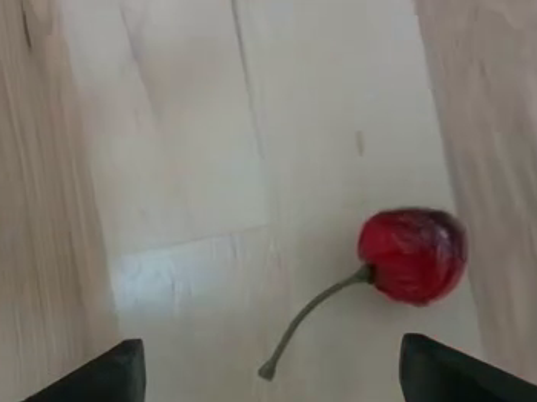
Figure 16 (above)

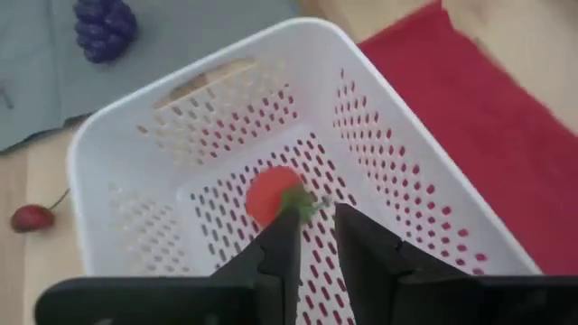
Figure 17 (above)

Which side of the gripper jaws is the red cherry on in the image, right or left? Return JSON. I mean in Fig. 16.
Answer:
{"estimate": "right"}
